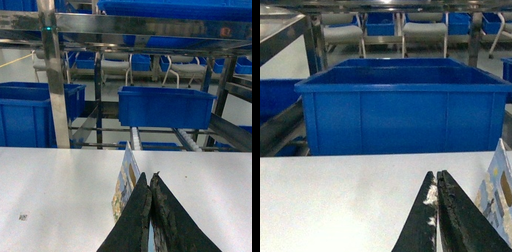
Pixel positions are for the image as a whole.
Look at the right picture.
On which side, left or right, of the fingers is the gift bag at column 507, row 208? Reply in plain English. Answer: Going by the photo, right.
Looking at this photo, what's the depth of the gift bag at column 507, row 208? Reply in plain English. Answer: Approximately 12.2 in.
